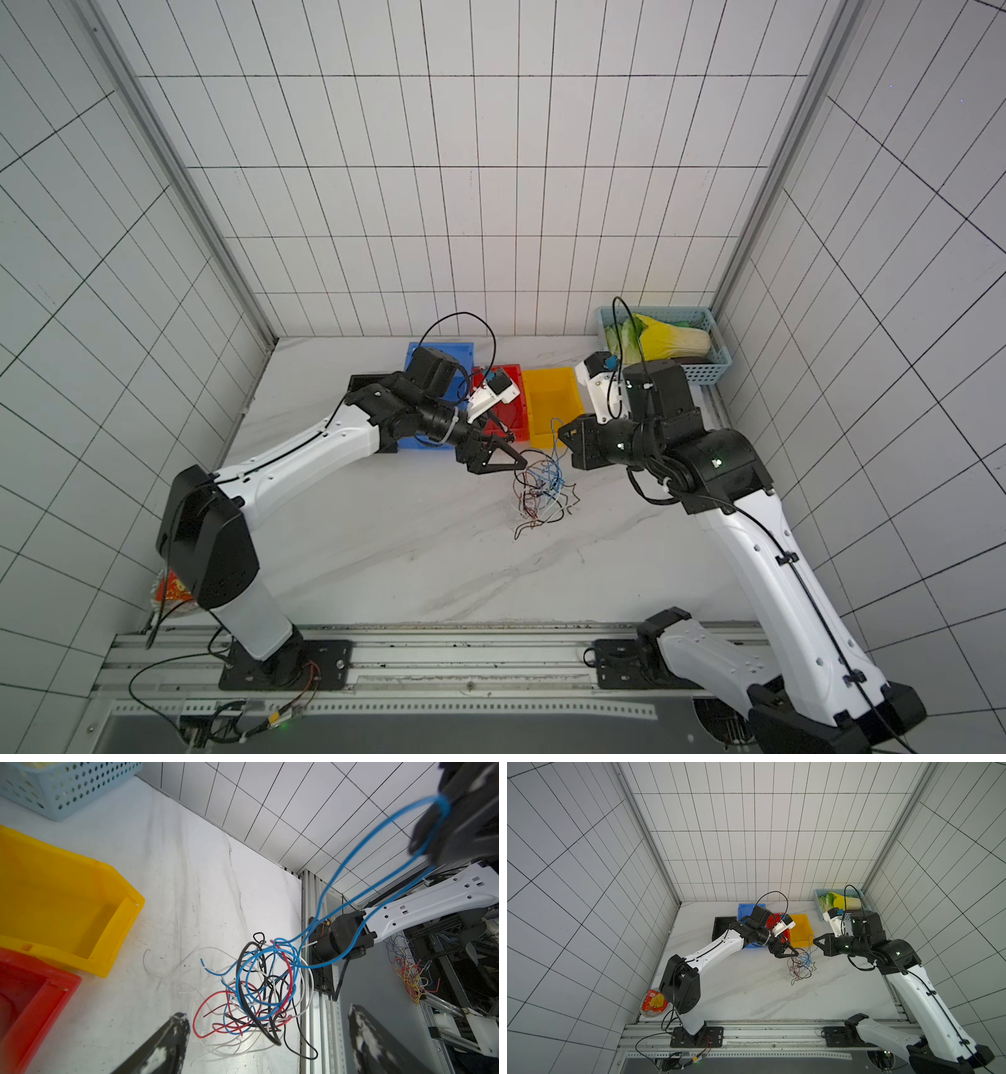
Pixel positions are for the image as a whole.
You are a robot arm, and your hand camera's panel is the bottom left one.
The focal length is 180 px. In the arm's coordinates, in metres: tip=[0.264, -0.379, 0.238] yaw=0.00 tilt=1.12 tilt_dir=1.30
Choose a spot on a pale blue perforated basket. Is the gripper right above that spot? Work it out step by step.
Pale blue perforated basket: at (67, 791)
Where the gripper would land: (186, 1033)
Gap right in the image ≈ -0.256 m
Gap up in the image ≈ 0.303 m
Image right, in the arm's axes = (cos(yaw), sin(yaw)) = (cos(0.00), sin(0.00)) = (1.000, 0.000)
Image up, in the arm's axes = (-sin(yaw), cos(yaw)) = (0.000, 1.000)
Move = gap right × image right + gap up × image up = -0.256 × (1.000, 0.000) + 0.303 × (0.000, 1.000) = (-0.256, 0.303) m
Goal = tip + move = (0.264, -0.379) + (-0.256, 0.303) = (0.008, -0.076) m
Distance to move = √((-0.256)² + 0.303²) = 0.397 m
Lined up (within 0.02 m)? 0.397 ≥ 0.02, so no
